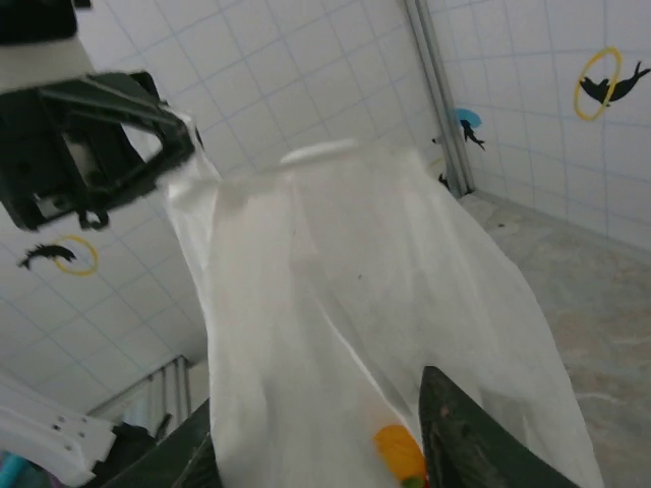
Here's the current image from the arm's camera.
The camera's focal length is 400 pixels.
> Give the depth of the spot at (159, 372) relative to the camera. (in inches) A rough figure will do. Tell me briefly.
32 in or so.
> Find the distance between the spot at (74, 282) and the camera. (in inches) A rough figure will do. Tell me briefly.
Roughly 28 in from the viewpoint.
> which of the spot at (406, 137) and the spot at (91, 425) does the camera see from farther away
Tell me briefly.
It's the spot at (406, 137).
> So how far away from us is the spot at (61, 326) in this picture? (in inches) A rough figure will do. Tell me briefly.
Roughly 29 in from the viewpoint.
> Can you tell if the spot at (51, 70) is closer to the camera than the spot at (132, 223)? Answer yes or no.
Yes
